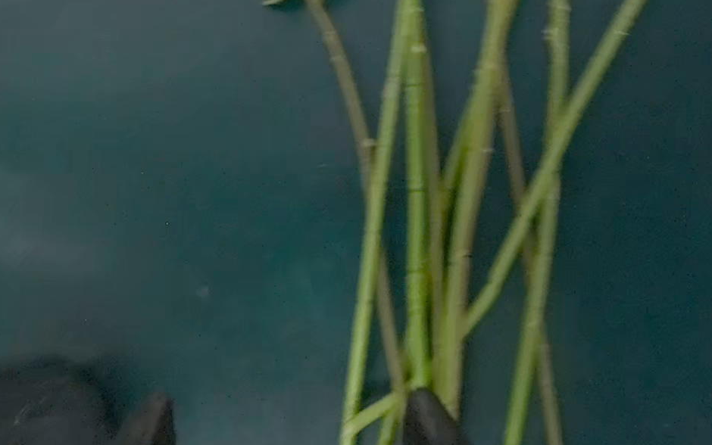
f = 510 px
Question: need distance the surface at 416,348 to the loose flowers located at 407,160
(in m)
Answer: roughly 0.083 metres

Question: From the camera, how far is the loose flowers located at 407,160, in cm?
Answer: Approximately 26.4 centimetres.

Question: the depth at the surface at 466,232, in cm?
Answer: 25.4 centimetres, roughly.

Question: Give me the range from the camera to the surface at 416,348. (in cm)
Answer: 24.5 centimetres.

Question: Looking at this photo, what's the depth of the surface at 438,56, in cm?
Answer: The camera is 27.7 centimetres from the surface at 438,56.

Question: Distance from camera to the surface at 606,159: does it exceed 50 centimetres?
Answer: no

